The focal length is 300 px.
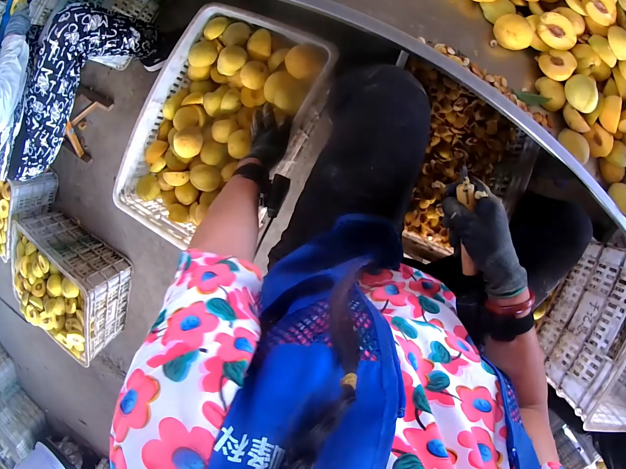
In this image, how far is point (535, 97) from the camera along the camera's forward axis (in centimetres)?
35.9

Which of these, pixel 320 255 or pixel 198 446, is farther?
pixel 320 255

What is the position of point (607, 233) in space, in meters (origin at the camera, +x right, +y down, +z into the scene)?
(1.011, -0.021, 0.673)

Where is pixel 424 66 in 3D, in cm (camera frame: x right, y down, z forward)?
(24.1, -38.5, 57.3)

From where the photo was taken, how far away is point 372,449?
14.3cm

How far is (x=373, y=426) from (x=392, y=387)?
0.122 feet

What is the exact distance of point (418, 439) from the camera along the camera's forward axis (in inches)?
6.67

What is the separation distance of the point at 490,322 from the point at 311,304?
22.9cm

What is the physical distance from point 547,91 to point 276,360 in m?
0.54

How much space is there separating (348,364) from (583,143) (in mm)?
522

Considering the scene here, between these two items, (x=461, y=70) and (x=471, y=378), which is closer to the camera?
(x=471, y=378)

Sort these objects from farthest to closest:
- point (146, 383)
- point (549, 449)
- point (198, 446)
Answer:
point (549, 449)
point (146, 383)
point (198, 446)

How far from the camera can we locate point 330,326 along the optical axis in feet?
0.73

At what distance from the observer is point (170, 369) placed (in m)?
0.17

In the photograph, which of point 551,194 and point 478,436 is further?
point 551,194

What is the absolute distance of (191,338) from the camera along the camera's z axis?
0.20m

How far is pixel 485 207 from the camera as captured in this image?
0.997 feet

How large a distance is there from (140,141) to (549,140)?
81.4 cm

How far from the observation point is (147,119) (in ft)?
1.96

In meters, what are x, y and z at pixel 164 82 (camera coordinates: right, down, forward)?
(-0.345, -0.346, 0.566)

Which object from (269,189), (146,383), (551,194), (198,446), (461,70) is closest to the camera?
(198,446)

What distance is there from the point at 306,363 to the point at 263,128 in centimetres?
47.6

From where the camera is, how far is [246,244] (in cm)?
39.5
